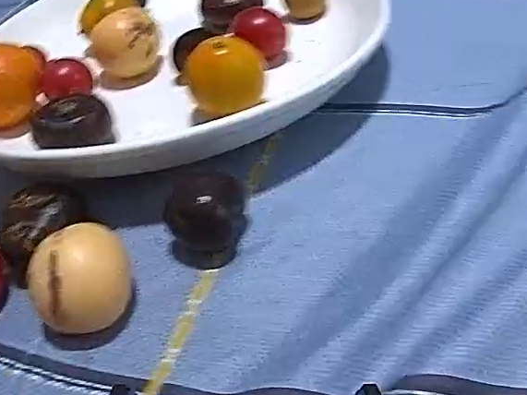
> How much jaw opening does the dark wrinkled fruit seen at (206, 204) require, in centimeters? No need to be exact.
3 cm
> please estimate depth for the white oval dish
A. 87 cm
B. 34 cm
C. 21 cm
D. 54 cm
C. 21 cm
